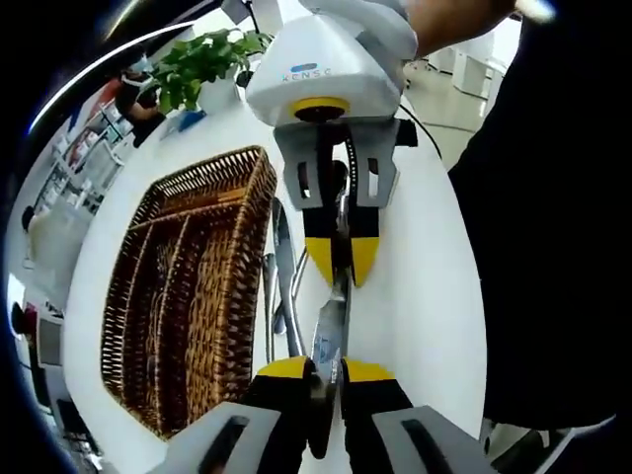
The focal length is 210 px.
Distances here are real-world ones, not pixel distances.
Straight-line distance, the spot at pixel x=404, y=365 to the spot at pixel x=321, y=240: 13.0 cm.
The spot at pixel x=289, y=245 is more remote from the camera than the spot at pixel x=295, y=318 by 2.9 cm.
The z-distance from the camera to the spot at pixel x=321, y=240 is 16.2 cm.
The Euclidean distance from the spot at pixel x=234, y=241 to the spot at pixel x=289, y=245 measures 6.3 cm.
In camera coordinates, the spot at pixel x=368, y=308 has a depth of 18.1 cm.
The distance from the camera to the spot at pixel x=404, y=365 comes out to 15.5 cm.
The spot at pixel x=416, y=394 lies at roughly 14.2 cm from the camera.
